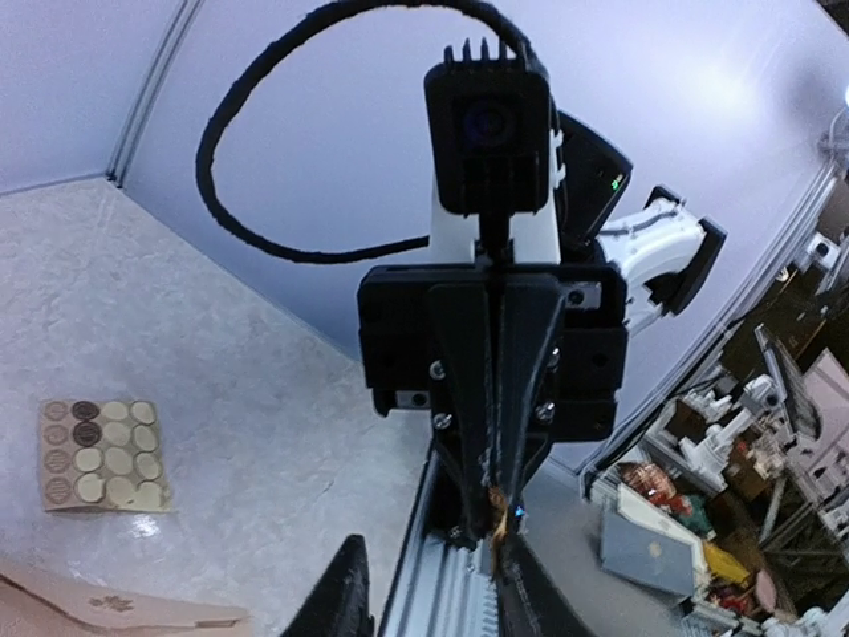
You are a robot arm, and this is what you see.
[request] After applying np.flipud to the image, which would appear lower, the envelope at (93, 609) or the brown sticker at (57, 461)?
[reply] The brown sticker.
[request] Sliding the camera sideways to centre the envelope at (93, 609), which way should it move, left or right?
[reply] Left.
